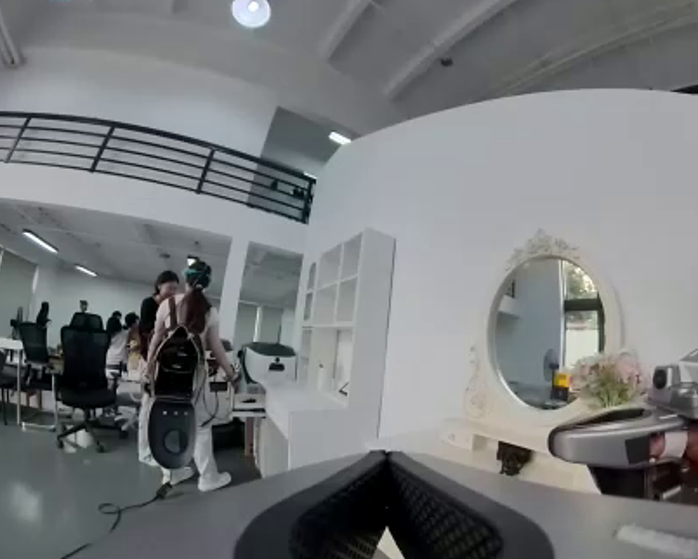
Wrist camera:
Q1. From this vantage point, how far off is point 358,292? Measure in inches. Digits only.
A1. 62.3

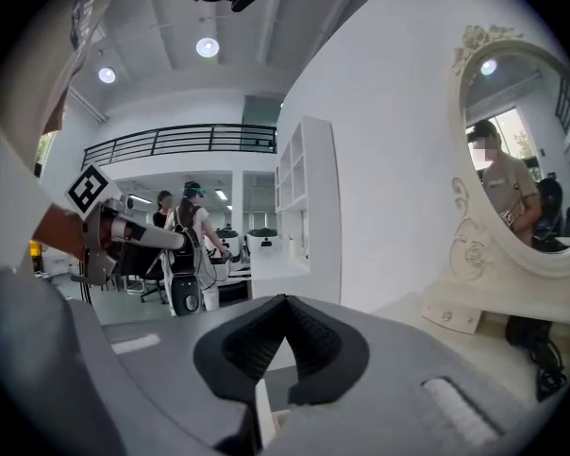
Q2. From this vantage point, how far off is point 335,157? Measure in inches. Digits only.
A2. 37.1

